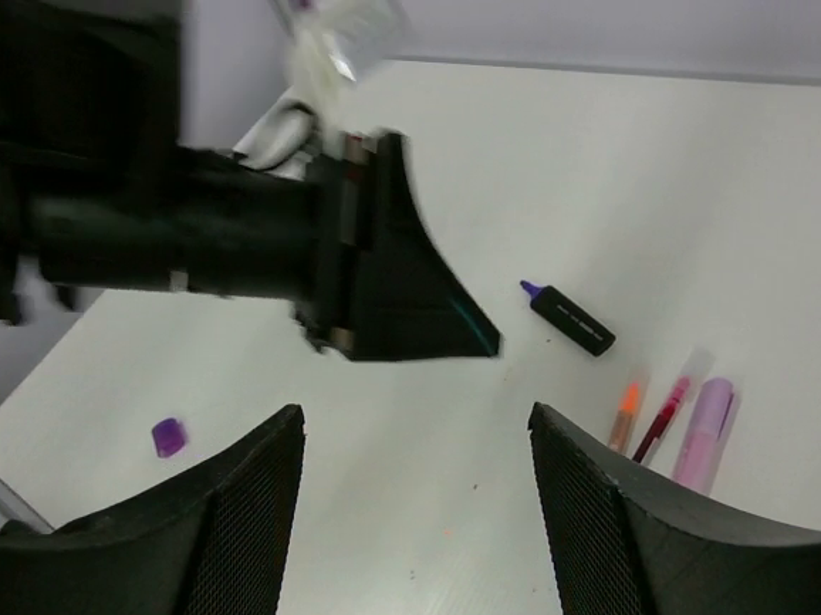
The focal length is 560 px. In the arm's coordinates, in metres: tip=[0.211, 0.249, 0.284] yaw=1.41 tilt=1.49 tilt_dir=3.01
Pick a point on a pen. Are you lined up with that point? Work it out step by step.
Pen: pixel (625, 419)
Going straight down, the gripper lands at: (543, 605)
Gap right in the picture ~ 0.077 m
Gap up in the picture ~ 0.121 m
Picture right, in the arm's axes = (cos(yaw), sin(yaw)) = (cos(1.41), sin(1.41)) = (0.160, 0.987)
Picture up, in the arm's axes = (-sin(yaw), cos(yaw)) = (-0.987, 0.160)
Move = gap right * picture right + gap up * picture up = 0.077 * (0.160, 0.987) + 0.121 * (-0.987, 0.160) = (-0.107, 0.095) m
Goal = tip + move = (0.211, 0.249) + (-0.107, 0.095) = (0.104, 0.344) m
Length of the move = sqrt((-0.107)**2 + 0.095**2) = 0.143 m
Lined up (within 0.02 m)? 0.143 >= 0.02, so no
